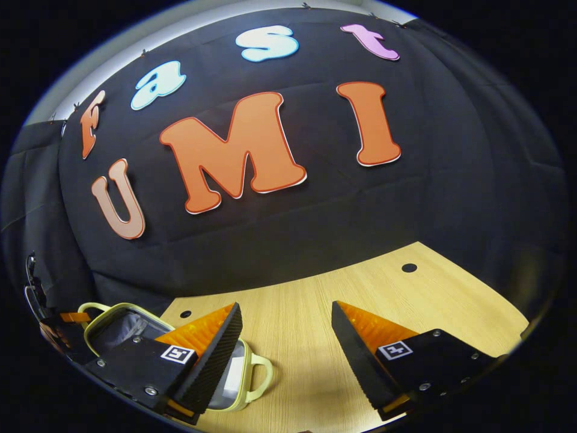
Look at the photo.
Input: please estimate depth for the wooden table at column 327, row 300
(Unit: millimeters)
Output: 519 mm from the camera.
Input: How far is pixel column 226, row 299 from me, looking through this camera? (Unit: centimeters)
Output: Approximately 62.4 cm.
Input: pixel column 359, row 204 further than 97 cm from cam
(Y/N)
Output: N
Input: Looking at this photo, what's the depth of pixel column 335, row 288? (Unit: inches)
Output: I'd estimate 22.3 in.
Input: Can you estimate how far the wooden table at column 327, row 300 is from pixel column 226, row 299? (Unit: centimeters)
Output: About 37.0 cm, straight-line.
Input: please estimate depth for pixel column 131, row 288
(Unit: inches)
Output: 20.0 in from the camera.
